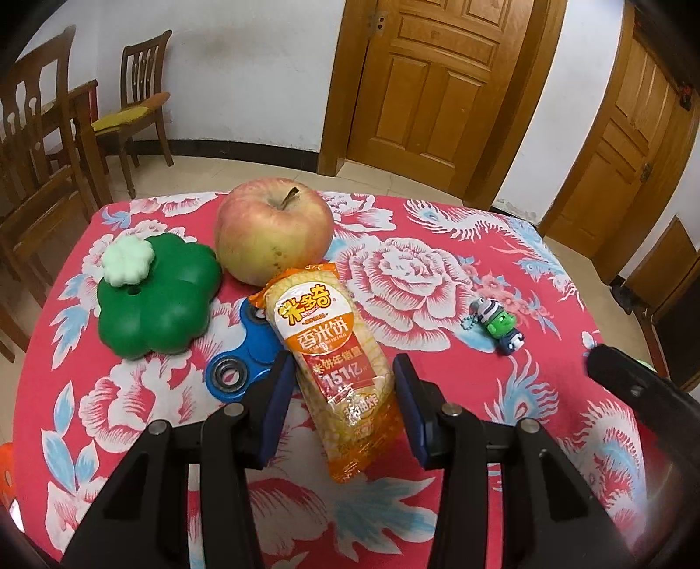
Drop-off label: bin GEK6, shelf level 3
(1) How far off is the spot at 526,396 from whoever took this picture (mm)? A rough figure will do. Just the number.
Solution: 147
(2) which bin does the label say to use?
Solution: The label says bin GEK6.
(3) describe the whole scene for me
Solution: A table with a red floral cloth stands in a white-walled room, with a few small items spread on it. The black and blue gripper fingers point in from the bottom, on either side of a wrapped rice cracker pack. Wooden chairs are at the left and wooden doors are in the background.
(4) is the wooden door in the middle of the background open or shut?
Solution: Shut
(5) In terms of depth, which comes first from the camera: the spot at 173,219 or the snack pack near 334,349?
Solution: snack pack near 334,349
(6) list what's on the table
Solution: An apple, a green lobed object with a pale green top, a blue spinner-like toy, a packaged rice cracker and a small green, white and dark trinket.
